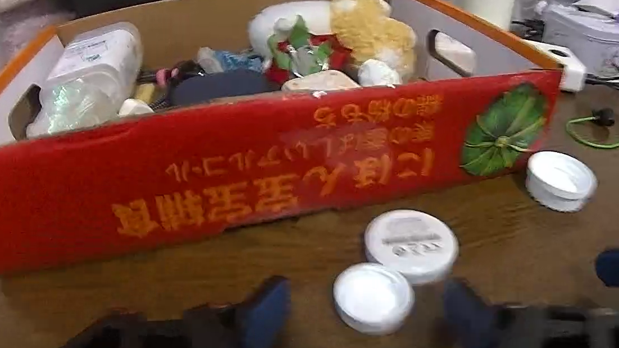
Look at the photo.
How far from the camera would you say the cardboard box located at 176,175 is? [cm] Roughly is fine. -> ~16 cm
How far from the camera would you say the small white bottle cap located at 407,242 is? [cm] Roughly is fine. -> ~18 cm
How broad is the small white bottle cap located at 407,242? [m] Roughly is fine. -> ~0.04 m
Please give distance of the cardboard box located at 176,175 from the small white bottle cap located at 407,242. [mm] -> ~102 mm
